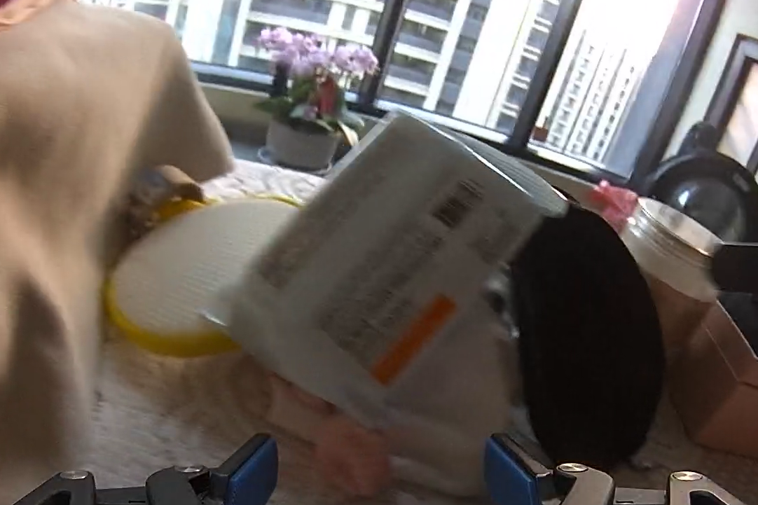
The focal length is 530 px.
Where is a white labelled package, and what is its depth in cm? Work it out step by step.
Location: (352, 295)
Opposite edges: (287, 378), (478, 152)
Apparent size = sqrt((478 - 287)^2 + (378 - 152)^2) = 296 px
Actual size ≈ 11.6 cm
Depth = focal length * actual size / apparent size = 530 * 11.6 / 296 = 20.8 cm
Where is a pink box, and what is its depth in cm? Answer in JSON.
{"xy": [737, 403], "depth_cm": 25.2}
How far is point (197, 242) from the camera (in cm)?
24.5
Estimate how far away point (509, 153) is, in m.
2.201
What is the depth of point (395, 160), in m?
0.206
